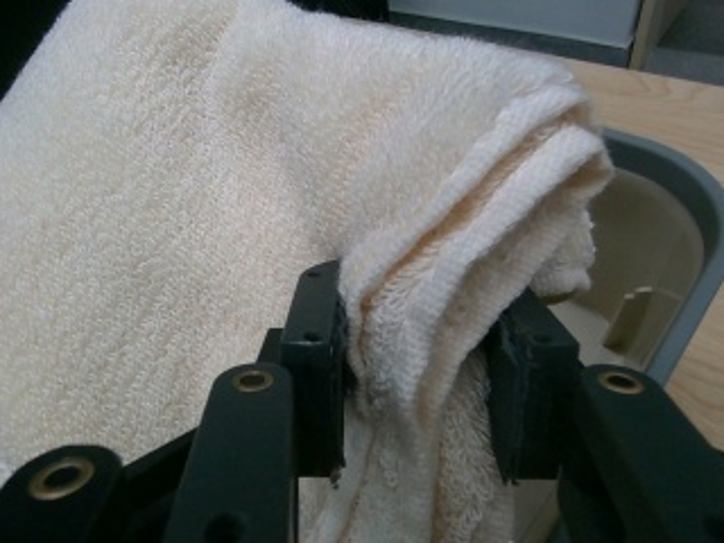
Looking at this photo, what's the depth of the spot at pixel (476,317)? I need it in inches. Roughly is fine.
3 inches or so.

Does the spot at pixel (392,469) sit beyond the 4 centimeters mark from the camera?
yes

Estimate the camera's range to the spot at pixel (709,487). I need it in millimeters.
I'd say 52 millimeters.

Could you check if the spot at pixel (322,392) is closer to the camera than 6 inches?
yes

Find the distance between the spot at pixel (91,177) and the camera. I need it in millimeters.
It's 114 millimeters away.

